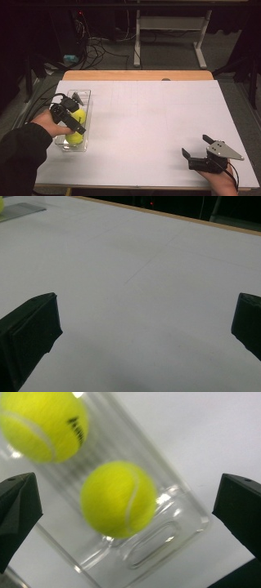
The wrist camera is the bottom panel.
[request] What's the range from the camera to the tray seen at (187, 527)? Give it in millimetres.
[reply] The depth is 212 millimetres.
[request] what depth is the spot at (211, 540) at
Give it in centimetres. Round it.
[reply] The camera is 22 centimetres from the spot at (211, 540).
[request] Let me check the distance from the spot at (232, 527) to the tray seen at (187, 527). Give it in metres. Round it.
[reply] Straight line: 0.13 metres.
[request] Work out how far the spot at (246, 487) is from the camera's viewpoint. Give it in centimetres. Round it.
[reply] The camera is 8 centimetres from the spot at (246, 487).
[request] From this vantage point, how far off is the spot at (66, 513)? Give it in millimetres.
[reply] 199 millimetres.
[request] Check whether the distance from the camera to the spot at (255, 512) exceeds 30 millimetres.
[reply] Yes
